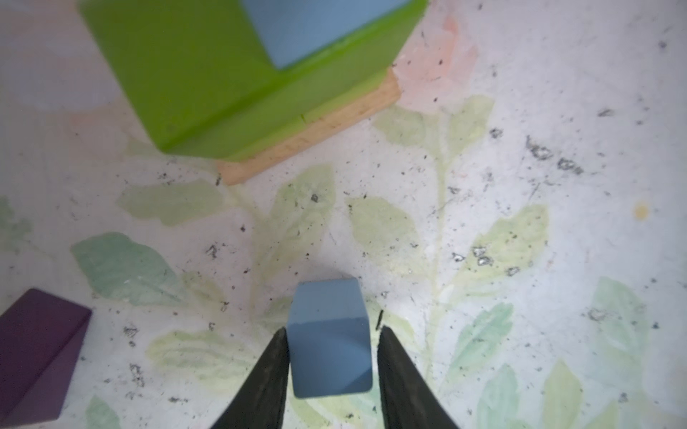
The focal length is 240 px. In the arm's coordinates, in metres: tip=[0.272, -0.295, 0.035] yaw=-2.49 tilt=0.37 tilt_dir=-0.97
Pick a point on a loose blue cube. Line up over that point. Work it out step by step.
Loose blue cube: at (329, 334)
Going straight down, the gripper lands at: (333, 346)
Gap right in the image: about -0.002 m
Gap up in the image: about 0.011 m
Image right, in the arm's axes = (cos(yaw), sin(yaw)) = (cos(-2.49), sin(-2.49)) = (-0.795, -0.606)
Image up, in the arm's axes = (-sin(yaw), cos(yaw)) = (0.606, -0.795)
Move = gap right * image right + gap up * image up = -0.002 * (-0.795, -0.606) + 0.011 * (0.606, -0.795) = (0.008, -0.008) m
Target = tip + move = (0.272, -0.295) + (0.008, -0.008) = (0.280, -0.303) m
Length of the move = sqrt(0.008^2 + (-0.008)^2) = 0.011 m
Already lined up (within 0.02 m)? 0.011 < 0.02, so yes
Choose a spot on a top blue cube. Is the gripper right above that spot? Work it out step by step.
Top blue cube: at (316, 26)
Going straight down, the gripper lands at: (333, 346)
Gap right in the image: about -0.003 m
Gap up in the image: about 0.087 m
Image right, in the arm's axes = (cos(yaw), sin(yaw)) = (cos(-2.49), sin(-2.49)) = (-0.795, -0.606)
Image up, in the arm's axes = (-sin(yaw), cos(yaw)) = (0.606, -0.795)
Move = gap right * image right + gap up * image up = -0.003 * (-0.795, -0.606) + 0.087 * (0.606, -0.795) = (0.055, -0.067) m
Target = tip + move = (0.272, -0.295) + (0.055, -0.067) = (0.327, -0.362) m
Length of the move = sqrt(0.055^2 + (-0.067)^2) = 0.087 m
Lined up (within 0.02 m)? 0.087 >= 0.02, so no
